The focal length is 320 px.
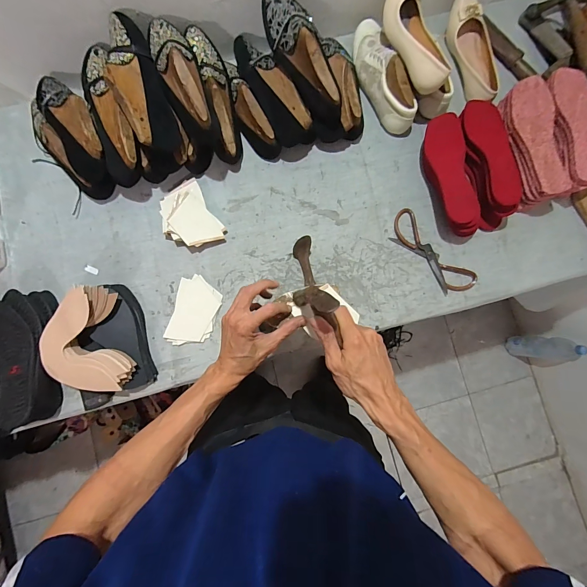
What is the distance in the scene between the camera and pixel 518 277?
68.6 centimetres

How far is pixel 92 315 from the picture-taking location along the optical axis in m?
0.590

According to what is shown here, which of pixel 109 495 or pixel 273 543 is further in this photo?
pixel 109 495

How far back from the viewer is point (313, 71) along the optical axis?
1.886ft

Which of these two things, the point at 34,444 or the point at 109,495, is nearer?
the point at 109,495

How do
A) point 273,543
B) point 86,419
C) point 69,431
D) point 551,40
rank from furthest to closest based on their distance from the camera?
1. point 69,431
2. point 86,419
3. point 551,40
4. point 273,543

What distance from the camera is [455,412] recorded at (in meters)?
1.346

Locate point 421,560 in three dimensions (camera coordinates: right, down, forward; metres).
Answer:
(0.096, 0.200, 0.237)

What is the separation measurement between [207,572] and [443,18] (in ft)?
3.417

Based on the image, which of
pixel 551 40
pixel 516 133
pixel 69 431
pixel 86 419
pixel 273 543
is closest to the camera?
pixel 273 543

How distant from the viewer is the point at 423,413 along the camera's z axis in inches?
52.81

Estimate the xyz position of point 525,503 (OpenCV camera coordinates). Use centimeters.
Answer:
(99.9, 90.6, 136.5)

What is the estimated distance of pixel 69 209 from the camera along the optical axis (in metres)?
0.674

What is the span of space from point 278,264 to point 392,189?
0.305 meters

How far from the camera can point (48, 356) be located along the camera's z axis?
59.0cm

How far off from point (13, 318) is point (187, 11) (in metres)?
0.670

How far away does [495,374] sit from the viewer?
137.0 cm

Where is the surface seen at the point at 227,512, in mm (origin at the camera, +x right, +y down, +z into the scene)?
(-54, 176, 256)

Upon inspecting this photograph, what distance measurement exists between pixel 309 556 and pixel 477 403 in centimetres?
140.7

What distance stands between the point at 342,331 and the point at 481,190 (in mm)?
496

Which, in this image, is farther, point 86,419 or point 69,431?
point 69,431

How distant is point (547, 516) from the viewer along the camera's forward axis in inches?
51.68

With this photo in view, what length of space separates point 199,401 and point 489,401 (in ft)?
4.490
